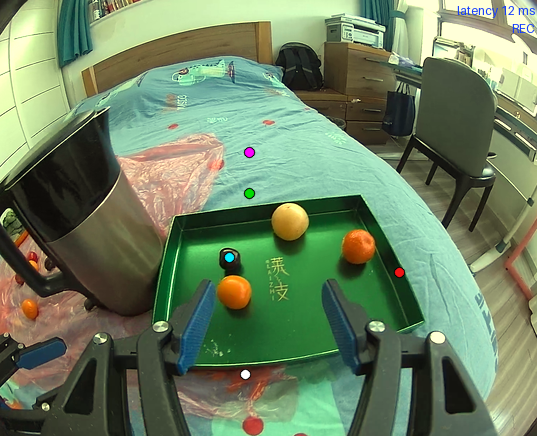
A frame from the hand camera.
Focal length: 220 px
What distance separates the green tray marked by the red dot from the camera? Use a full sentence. Along the camera's viewing axis, the green tray marked by the red dot is 23.1 cm out.
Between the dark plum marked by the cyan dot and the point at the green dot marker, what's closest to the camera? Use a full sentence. Weighing the dark plum marked by the cyan dot against the point at the green dot marker for camera distance, the nearer is the dark plum marked by the cyan dot.
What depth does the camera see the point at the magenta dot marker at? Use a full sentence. From where the picture was taken, the point at the magenta dot marker is about 51.1 cm away.
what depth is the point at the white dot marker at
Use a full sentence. The range from the camera to the point at the white dot marker is 18.2 cm.
